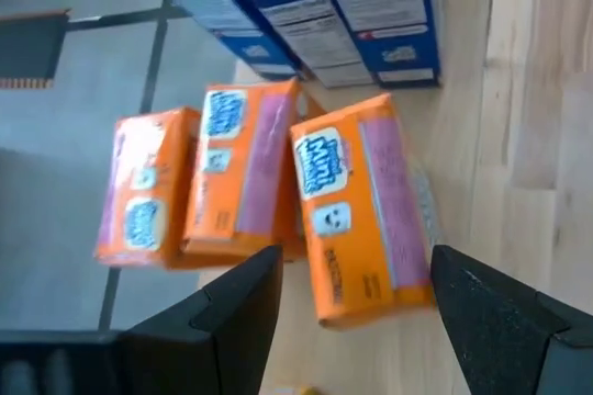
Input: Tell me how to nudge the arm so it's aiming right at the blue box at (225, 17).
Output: Translate 6.8 centimeters to the left and 8.4 centimeters up.
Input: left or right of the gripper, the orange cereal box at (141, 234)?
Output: Confirmed: left.
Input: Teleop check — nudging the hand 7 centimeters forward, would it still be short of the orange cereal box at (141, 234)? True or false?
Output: false
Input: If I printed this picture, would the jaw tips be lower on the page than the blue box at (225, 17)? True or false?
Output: True.
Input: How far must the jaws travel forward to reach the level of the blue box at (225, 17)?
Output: 12.3 centimeters more.
